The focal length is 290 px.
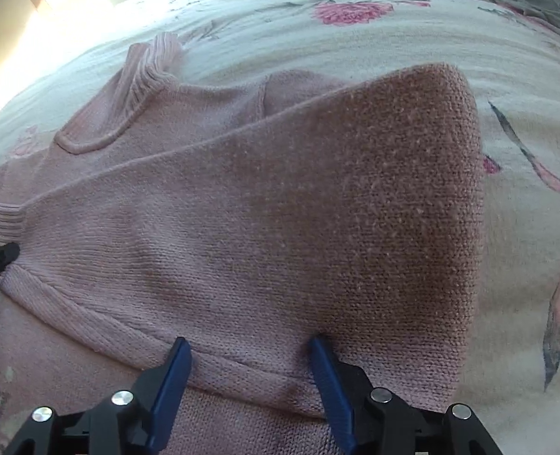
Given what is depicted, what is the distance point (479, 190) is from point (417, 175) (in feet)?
0.078

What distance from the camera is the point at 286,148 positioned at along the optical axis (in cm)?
12.0

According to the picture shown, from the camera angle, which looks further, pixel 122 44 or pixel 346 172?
pixel 122 44

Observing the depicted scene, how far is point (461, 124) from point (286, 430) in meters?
0.127

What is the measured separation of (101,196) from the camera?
172 millimetres

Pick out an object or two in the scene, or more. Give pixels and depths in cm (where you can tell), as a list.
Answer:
- floral bedspread (414,30)
- cuff (6,226): 18.9 cm

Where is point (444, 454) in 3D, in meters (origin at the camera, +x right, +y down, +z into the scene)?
(0.046, 0.056, 0.048)

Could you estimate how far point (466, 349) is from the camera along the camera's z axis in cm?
8.0

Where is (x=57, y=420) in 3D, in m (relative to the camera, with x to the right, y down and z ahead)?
(-0.061, 0.052, 0.047)

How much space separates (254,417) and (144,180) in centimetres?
14.7

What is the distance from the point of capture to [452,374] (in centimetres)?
8.0

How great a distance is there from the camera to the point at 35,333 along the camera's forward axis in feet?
0.432

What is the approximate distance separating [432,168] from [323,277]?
5.6 cm

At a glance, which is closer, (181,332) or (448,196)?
(448,196)

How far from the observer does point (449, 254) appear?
0.084 meters

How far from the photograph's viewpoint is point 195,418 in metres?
0.093

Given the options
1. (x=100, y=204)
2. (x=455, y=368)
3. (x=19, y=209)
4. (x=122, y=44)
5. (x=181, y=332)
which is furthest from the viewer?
(x=122, y=44)

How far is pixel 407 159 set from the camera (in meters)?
0.091
